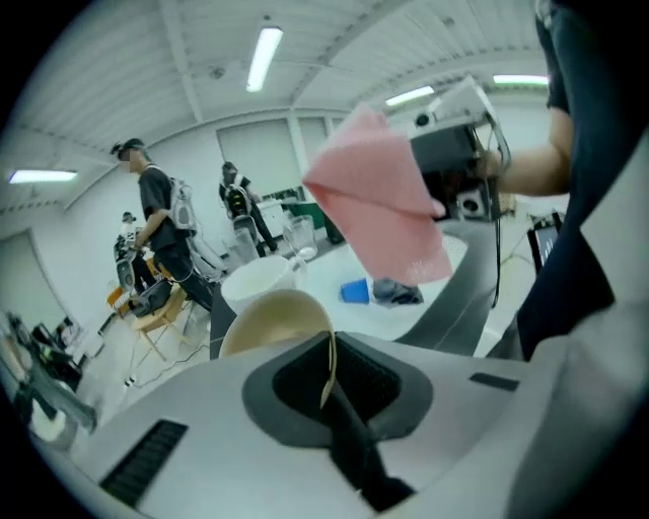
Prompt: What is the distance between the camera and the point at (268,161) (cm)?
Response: The camera is 298.0 cm from the point at (268,161).

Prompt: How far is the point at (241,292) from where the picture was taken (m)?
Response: Its depth is about 0.175 m.

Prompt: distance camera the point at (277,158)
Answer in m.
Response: Somewhere near 3.056 m.

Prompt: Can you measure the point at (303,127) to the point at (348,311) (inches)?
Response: My estimate is 171.0 in.

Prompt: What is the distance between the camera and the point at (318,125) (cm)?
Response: The depth is 318.8 cm.

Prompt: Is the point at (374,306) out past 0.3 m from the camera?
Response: No

